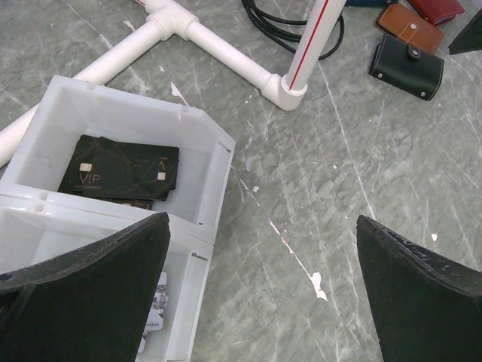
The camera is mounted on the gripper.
The black card holder near (405, 67), when compared with the white plastic tray near (83, 108) in the photo, sits on the right.
With the black card holder near (405, 67) as reference, camera depth of the white plastic tray near (83, 108): closer.
